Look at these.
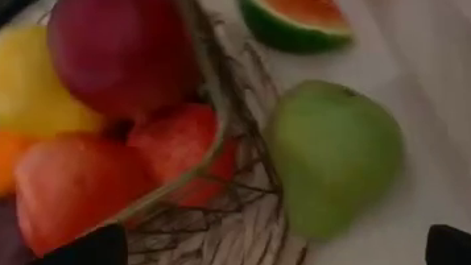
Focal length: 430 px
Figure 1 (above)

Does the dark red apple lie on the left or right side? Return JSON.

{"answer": "left"}

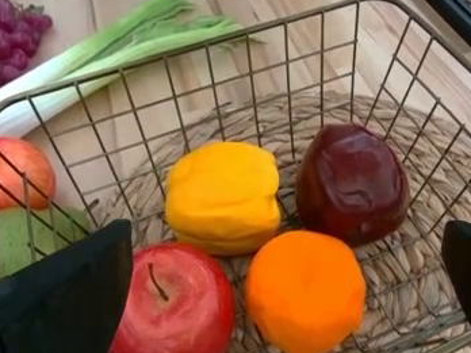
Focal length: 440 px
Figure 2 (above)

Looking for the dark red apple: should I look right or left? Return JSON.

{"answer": "right"}

